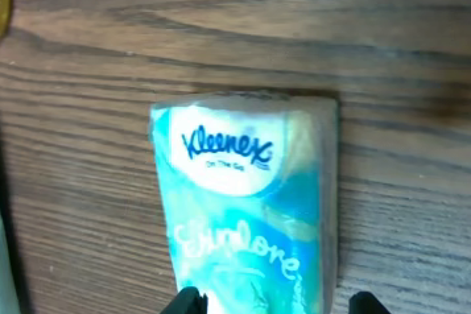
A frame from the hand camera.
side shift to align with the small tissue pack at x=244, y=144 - left 12 mm
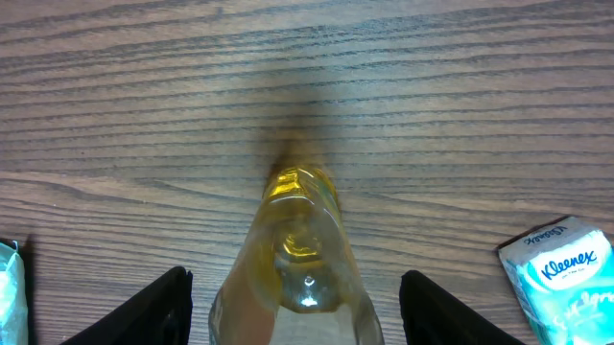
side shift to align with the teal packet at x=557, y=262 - right 145 mm
